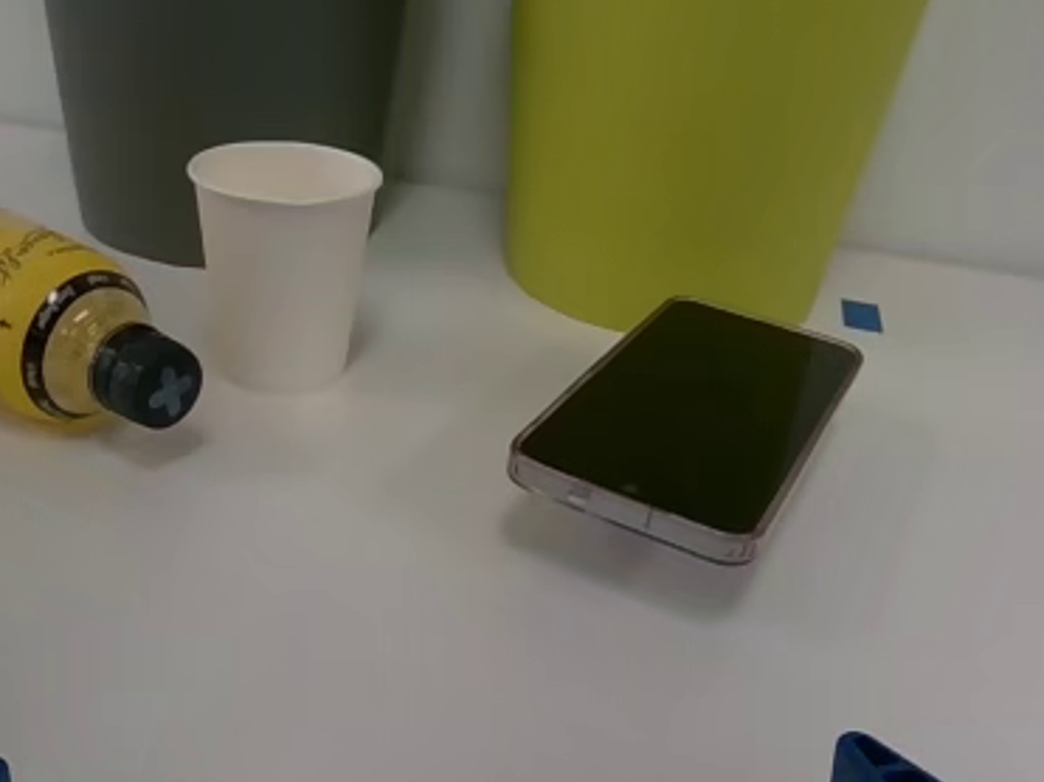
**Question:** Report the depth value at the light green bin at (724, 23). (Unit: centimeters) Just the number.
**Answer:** 42.9

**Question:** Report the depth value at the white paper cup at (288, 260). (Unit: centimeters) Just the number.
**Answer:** 39.9

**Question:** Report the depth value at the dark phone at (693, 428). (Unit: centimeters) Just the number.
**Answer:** 35.7

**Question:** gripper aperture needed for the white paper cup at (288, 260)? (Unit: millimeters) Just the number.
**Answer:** 60

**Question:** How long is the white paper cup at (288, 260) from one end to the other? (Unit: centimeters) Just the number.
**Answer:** 10.2

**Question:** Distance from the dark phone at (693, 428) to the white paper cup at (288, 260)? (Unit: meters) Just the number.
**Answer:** 0.155

